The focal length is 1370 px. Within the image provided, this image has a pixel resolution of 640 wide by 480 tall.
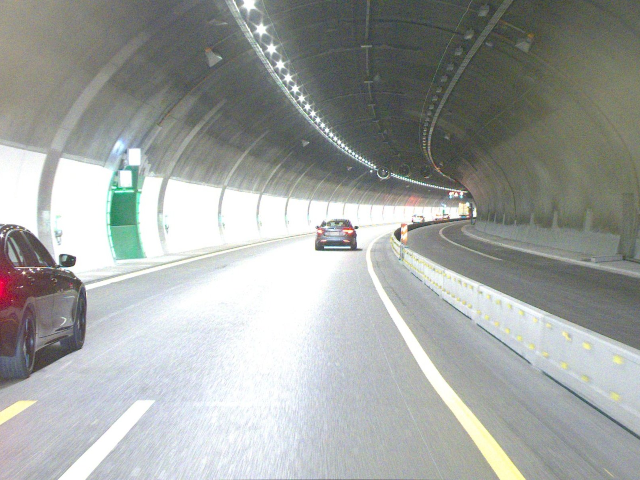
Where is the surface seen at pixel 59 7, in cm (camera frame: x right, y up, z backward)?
(-486, 431, -2555)

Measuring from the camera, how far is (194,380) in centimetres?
1275

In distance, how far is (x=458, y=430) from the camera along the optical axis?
9.72 meters

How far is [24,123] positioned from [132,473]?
21.9m

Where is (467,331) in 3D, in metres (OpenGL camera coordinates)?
(1.99, -1.23, -18.47)

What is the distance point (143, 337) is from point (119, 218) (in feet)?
86.2

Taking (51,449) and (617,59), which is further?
(617,59)

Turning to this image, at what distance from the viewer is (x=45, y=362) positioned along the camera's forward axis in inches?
558

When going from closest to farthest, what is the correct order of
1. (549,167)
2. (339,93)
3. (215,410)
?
(215,410)
(549,167)
(339,93)

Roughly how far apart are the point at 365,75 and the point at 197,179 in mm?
10311

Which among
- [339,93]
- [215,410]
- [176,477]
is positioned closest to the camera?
[176,477]

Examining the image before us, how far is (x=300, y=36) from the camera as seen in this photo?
155 feet

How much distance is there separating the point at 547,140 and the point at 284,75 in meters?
12.9

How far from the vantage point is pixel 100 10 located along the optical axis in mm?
27974

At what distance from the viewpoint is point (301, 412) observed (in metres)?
10.8

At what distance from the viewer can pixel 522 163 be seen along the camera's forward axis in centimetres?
7715

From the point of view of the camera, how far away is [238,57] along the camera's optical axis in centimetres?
4496

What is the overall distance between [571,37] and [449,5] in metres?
4.42

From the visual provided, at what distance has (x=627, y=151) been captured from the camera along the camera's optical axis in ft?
149

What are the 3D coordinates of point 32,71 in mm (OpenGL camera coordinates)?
(-5711, 3318, -27196)

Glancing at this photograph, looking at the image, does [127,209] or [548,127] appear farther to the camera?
[548,127]

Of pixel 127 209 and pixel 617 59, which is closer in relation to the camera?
pixel 617 59

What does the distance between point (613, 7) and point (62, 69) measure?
514 inches
